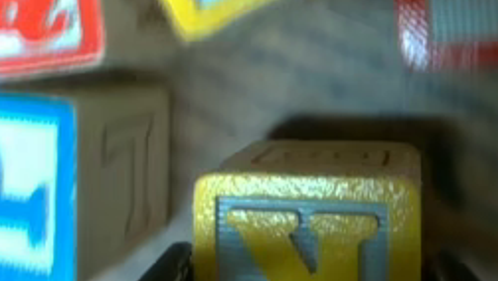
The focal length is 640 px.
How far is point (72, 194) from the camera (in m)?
0.093
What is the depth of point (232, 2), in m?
0.083
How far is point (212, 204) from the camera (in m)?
0.083
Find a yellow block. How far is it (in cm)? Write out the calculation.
Location: (307, 206)
Edge pixels: (195, 270), (418, 274)
Span in the image = sqrt((418 - 195)^2 + (274 - 270)^2) = 223 px
Physical span: about 2.9 cm
Depth = focal length * physical span / span in the image = 640 * 2.9 / 223 = 8.3 cm
